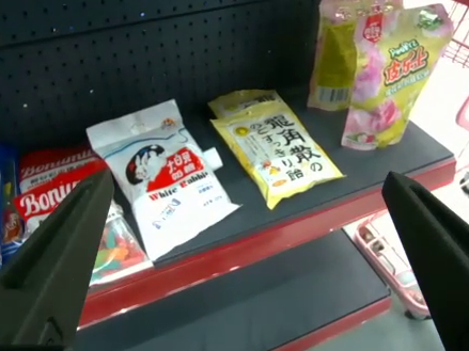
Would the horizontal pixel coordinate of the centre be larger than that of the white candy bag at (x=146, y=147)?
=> yes
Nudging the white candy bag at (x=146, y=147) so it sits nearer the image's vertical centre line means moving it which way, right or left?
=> right
